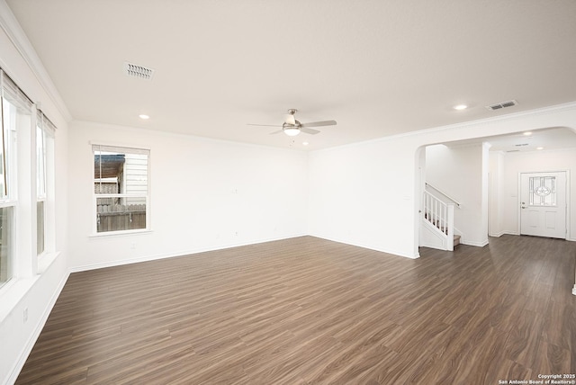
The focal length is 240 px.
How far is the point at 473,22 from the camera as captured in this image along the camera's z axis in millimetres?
1760

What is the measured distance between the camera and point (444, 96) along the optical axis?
3.13 m

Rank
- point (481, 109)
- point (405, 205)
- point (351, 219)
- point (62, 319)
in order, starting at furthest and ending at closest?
point (351, 219), point (405, 205), point (481, 109), point (62, 319)

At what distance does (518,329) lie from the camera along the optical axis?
8.45ft

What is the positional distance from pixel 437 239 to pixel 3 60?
25.1 ft

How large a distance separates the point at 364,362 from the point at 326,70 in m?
2.83

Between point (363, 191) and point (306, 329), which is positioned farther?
point (363, 191)

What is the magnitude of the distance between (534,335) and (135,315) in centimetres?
441

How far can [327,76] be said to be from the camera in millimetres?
2629

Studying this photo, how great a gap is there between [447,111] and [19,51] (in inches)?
202

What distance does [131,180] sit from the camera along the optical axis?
4906 millimetres

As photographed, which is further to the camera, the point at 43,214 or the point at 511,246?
the point at 511,246

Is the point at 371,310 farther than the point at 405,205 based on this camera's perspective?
No

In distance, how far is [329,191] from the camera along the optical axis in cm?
721

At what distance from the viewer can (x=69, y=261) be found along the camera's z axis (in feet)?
13.9

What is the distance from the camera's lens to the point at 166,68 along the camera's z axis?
8.15 ft

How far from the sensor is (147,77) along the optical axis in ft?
8.80

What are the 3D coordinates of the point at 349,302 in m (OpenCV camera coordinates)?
(0.83, 1.48, 3.18)

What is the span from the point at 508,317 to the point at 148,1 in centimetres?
467

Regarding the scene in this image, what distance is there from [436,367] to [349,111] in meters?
3.32

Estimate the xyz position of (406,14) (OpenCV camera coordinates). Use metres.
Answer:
(0.85, -1.27, 1.69)

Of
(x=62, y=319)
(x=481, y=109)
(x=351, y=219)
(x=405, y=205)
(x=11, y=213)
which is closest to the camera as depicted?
(x=11, y=213)

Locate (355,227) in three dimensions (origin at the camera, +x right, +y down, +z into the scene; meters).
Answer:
(1.84, 0.94, 6.42)
